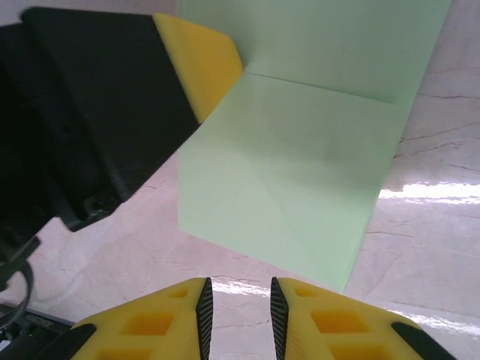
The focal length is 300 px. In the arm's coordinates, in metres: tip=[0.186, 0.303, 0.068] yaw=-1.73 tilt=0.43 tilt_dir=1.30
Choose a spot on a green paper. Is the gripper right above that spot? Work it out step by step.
Green paper: pixel (283, 169)
Where the gripper would land: (291, 207)
Error right in the picture ≈ -0.005 m
Error up in the picture ≈ 0.019 m
Picture right, in the arm's axes = (cos(yaw), sin(yaw)) = (cos(-1.73), sin(-1.73)) = (-0.159, -0.987)
Picture up, in the arm's axes = (-sin(yaw), cos(yaw)) = (0.987, -0.159)
Move = error right * picture right + error up * picture up = -0.005 * (-0.159, -0.987) + 0.019 * (0.987, -0.159) = (0.020, 0.002) m
Target = tip + move = (0.186, 0.303) + (0.020, 0.002) = (0.206, 0.305) m
Length of the move = sqrt(0.020^2 + 0.002^2) = 0.02010 m
Lined up (within 0.02 m)? 0.02010 >= 0.02, so no
